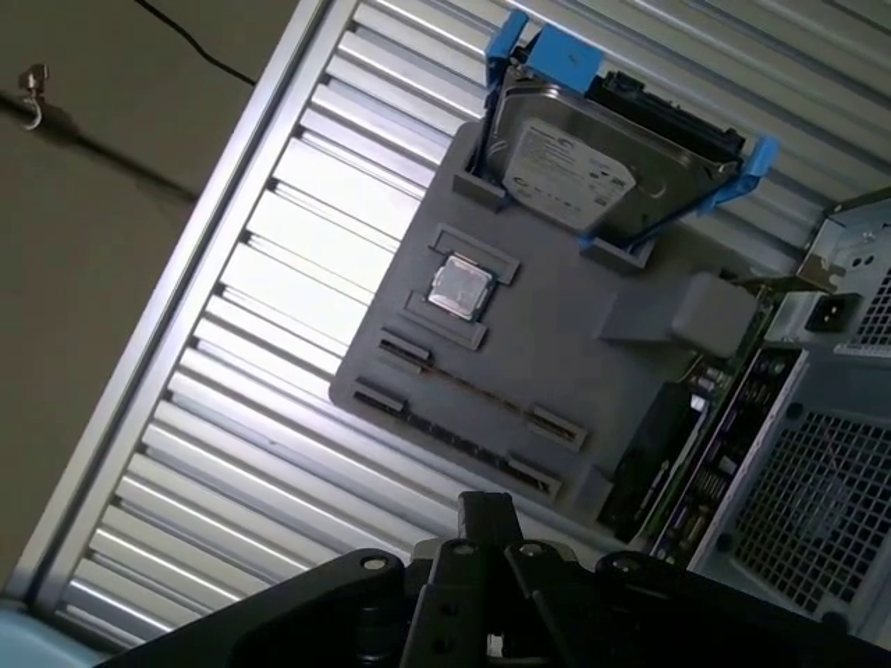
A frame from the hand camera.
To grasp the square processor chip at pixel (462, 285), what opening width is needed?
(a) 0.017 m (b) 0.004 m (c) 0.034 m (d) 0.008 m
c

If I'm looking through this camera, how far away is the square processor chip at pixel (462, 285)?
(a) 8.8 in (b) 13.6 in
b

